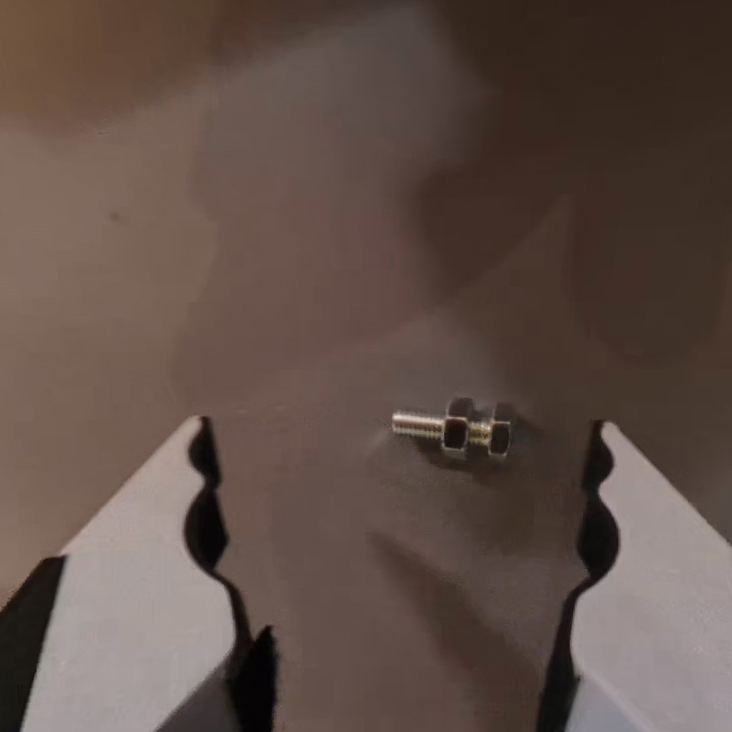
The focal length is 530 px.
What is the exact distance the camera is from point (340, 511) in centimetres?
18.6

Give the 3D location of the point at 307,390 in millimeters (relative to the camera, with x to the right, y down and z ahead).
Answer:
(-19, 11, 186)

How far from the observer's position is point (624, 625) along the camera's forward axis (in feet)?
0.221

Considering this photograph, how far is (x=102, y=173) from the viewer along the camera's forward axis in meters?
0.199

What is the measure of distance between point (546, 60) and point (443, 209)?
4.4 centimetres

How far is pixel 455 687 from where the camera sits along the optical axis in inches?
7.02

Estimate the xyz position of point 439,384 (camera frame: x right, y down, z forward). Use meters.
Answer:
(0.025, 0.008, 0.172)

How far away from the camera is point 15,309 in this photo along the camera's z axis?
215mm

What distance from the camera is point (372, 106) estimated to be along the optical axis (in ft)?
0.562

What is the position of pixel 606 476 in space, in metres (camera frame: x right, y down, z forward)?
(0.049, 0.023, 0.101)

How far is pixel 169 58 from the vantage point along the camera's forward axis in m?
0.188

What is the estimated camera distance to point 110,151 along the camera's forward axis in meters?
0.197

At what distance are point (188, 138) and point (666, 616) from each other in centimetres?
18.6

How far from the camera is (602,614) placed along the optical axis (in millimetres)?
69
